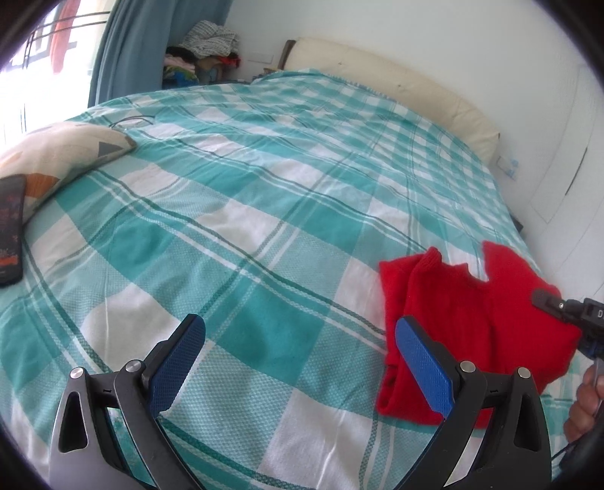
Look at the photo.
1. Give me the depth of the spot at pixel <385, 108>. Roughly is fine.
111 centimetres from the camera.
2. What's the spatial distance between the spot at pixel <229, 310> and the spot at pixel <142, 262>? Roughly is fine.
10 centimetres or so.
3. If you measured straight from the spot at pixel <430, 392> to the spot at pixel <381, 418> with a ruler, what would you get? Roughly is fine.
Estimated: 12 centimetres.
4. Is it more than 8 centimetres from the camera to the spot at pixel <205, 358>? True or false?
True.
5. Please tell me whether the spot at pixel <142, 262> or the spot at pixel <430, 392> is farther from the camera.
Looks like the spot at pixel <142, 262>.
